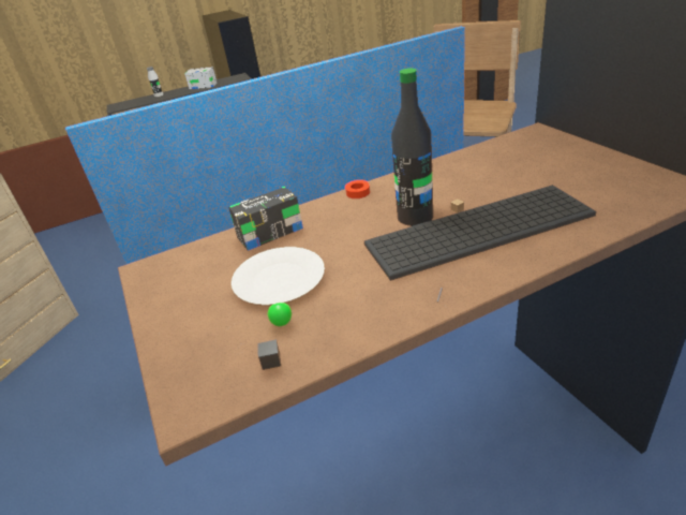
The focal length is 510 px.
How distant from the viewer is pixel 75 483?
1.651 meters

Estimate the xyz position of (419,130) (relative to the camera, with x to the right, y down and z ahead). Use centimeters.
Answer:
(14.1, -23.4, 94.3)

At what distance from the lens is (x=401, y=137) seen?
3.119ft

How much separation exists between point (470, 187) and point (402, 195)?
0.218 metres

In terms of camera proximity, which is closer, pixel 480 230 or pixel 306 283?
pixel 306 283

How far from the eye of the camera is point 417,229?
1.009 metres

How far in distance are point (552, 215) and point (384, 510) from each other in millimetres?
966

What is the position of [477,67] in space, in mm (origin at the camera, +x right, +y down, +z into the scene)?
(691, -977, 2634)

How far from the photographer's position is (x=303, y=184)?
157.1 centimetres

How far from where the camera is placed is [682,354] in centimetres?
177.1

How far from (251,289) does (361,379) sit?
1.030 m

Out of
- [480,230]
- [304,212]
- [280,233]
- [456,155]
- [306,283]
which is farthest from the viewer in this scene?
[456,155]

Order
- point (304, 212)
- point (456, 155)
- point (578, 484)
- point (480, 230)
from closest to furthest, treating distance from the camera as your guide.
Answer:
point (480, 230) → point (304, 212) → point (456, 155) → point (578, 484)

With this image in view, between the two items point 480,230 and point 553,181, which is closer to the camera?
point 480,230

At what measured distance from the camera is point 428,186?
3.310 ft

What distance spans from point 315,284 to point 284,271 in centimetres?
9.1

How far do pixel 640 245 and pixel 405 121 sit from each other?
2.335 ft

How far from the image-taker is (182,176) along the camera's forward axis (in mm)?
1392

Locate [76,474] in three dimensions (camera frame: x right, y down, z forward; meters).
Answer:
(-0.871, 0.710, 1.677)

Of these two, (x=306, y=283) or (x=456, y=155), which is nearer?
(x=306, y=283)

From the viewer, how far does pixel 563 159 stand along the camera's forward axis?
1210 mm

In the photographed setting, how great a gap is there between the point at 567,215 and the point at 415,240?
297 millimetres

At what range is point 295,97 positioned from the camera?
4.689 ft
